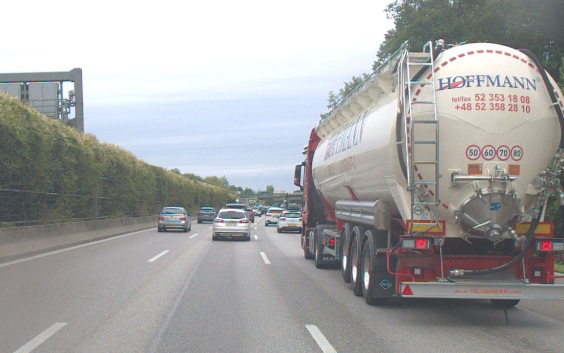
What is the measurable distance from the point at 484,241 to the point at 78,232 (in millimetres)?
22531

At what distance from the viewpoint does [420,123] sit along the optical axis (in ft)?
33.3

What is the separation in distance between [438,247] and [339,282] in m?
7.17

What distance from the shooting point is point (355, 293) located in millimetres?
14606

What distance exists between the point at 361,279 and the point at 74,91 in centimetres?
3067

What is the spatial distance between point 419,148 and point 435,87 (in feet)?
2.49

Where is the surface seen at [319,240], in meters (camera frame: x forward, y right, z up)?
(21.20, 1.00, -1.65)

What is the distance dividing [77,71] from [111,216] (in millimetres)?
7782

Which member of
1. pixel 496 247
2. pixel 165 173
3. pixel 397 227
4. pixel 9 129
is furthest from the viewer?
pixel 165 173

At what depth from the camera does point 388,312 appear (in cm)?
1196

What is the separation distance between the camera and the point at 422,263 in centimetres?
1027

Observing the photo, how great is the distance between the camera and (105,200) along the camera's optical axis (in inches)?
1672

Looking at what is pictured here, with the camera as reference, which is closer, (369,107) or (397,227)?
(397,227)

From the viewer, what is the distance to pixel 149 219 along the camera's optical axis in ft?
183

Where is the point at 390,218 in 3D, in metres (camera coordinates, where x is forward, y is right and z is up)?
(11.44, 1.56, -0.58)

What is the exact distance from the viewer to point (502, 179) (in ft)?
32.2

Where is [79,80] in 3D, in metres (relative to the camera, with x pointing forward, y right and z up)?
(41.13, -10.57, 4.80)

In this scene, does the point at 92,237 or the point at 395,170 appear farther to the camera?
the point at 92,237

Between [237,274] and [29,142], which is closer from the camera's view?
[237,274]

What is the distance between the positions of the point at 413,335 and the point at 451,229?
139 cm

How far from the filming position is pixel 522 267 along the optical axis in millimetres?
10505

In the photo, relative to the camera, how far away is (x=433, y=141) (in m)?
10.0

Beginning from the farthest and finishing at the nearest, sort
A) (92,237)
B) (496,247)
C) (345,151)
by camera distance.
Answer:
(92,237), (345,151), (496,247)
